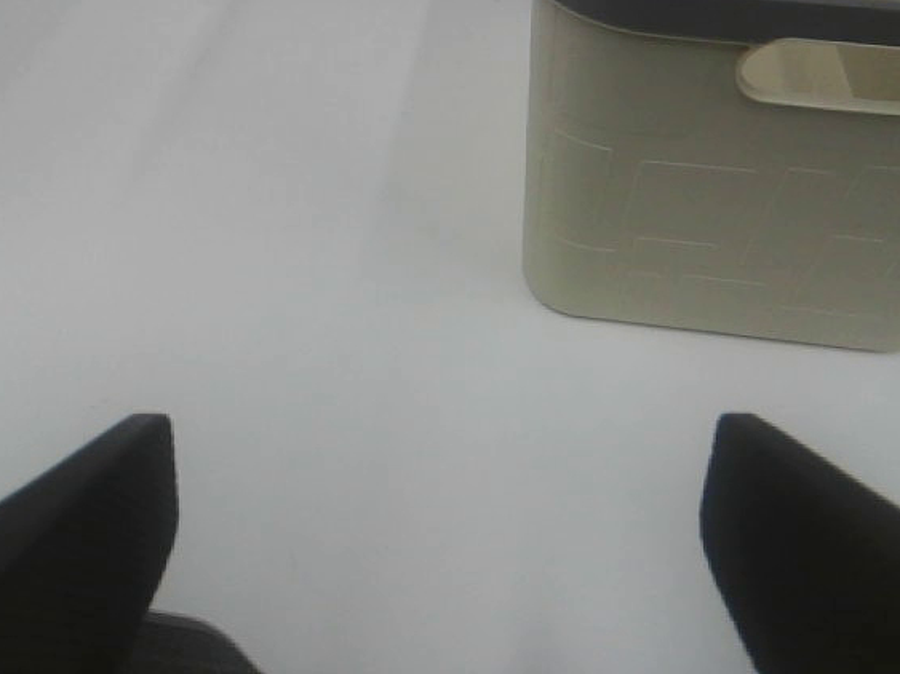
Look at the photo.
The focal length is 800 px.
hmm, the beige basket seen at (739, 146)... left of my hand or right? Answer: right
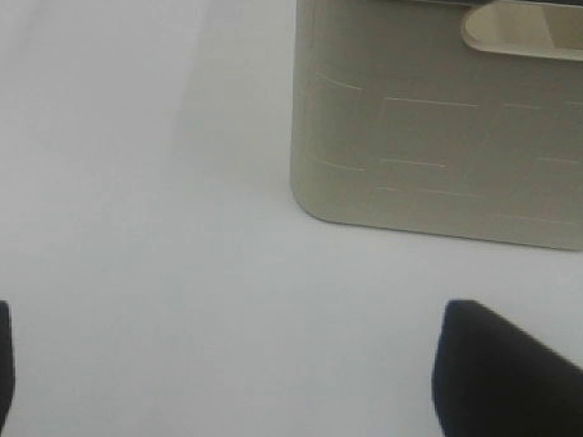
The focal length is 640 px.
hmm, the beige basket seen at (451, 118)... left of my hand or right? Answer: right
